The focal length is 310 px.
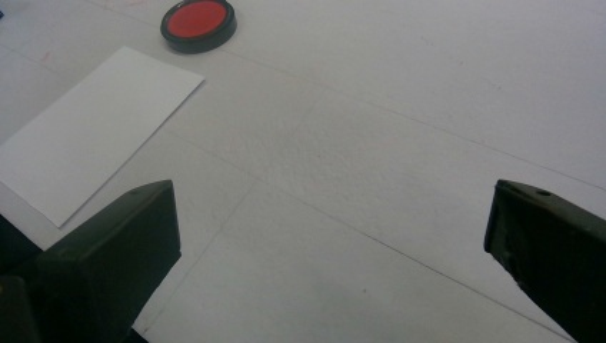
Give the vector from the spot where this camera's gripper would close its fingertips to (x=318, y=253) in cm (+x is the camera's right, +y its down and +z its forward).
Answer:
(0.0, 4.1, 6.4)

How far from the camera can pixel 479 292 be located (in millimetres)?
158

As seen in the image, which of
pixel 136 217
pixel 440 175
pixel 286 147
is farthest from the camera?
pixel 286 147

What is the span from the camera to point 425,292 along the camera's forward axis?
0.528 feet

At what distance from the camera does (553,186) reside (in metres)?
0.183

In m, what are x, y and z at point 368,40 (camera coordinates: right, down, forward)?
(0.056, -0.111, 0.265)

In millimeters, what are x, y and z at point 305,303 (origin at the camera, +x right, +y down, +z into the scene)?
(1, 70, 164)

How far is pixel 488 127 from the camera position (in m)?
0.208

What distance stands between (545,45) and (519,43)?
0.059 feet

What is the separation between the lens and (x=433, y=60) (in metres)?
0.245

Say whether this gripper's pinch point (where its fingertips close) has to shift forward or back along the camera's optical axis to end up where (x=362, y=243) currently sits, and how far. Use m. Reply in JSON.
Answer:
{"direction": "forward", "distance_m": 0.065}

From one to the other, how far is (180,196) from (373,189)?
0.410 feet

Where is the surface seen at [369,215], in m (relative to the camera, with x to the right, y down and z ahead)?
(0.040, 0.026, 0.185)

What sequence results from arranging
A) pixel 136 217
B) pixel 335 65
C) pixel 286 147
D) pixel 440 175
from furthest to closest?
pixel 335 65 → pixel 286 147 → pixel 440 175 → pixel 136 217

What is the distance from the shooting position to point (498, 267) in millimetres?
163

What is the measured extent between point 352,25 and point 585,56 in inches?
7.07

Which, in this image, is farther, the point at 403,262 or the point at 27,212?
the point at 27,212

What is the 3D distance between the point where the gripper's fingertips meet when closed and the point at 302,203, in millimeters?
82

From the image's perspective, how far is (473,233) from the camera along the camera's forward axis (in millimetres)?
174

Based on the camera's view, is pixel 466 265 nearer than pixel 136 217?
No

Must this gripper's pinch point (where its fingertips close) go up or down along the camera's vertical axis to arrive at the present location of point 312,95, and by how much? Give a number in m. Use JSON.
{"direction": "up", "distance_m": 0.065}

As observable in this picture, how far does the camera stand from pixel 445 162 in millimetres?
198

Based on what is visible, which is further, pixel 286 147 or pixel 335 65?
pixel 335 65

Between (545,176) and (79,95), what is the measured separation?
1.157 ft

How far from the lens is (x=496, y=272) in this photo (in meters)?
0.162

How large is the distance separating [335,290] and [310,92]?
0.146m

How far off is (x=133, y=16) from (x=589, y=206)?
407 mm
